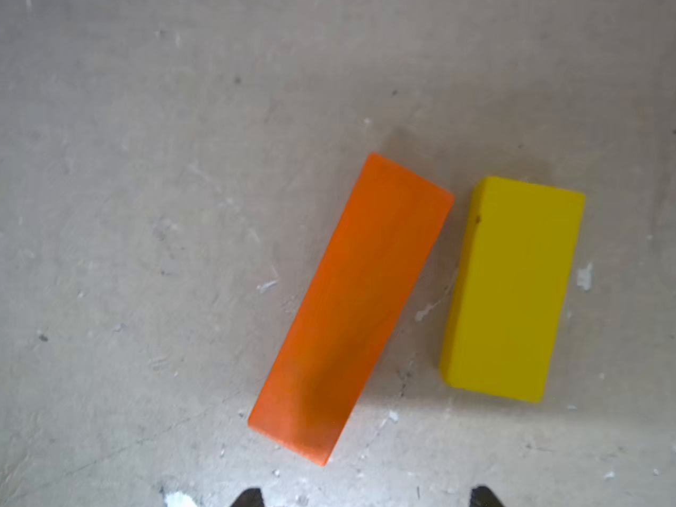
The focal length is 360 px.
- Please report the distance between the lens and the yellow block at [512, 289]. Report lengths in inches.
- Somewhere near 4.2in.
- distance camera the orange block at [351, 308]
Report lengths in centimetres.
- Estimated at 11.1cm.
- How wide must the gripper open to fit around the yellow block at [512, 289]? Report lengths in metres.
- That'd be about 0.032m.
